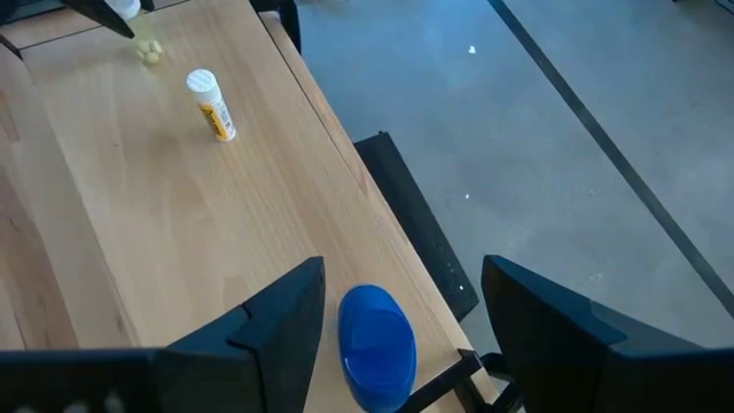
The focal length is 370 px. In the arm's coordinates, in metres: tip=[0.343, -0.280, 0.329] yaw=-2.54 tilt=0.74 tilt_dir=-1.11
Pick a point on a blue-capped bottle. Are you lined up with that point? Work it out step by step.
Blue-capped bottle: pixel (379, 343)
Where the gripper would land, going straight down: (369, 307)
Error right in the image ≈ 0.006 m
Error up in the image ≈ -0.018 m
Image right, in the arm's axes = (cos(yaw), sin(yaw)) = (cos(-2.54), sin(-2.54)) = (-0.824, -0.566)
Image up, in the arm's axes = (-sin(yaw), cos(yaw)) = (0.566, -0.824)
Move = error right × image right + error up × image up = 0.006 × (-0.824, -0.566) + (-0.018) × (0.566, -0.824) = (-0.015, 0.011) m
Goal = tip + move = (0.343, -0.280) + (-0.015, 0.011) = (0.328, -0.269) m
Length of the move = √((-0.015)² + 0.011²) = 0.019 m
Lined up (within 0.02 m)? 0.019 < 0.02, so yes
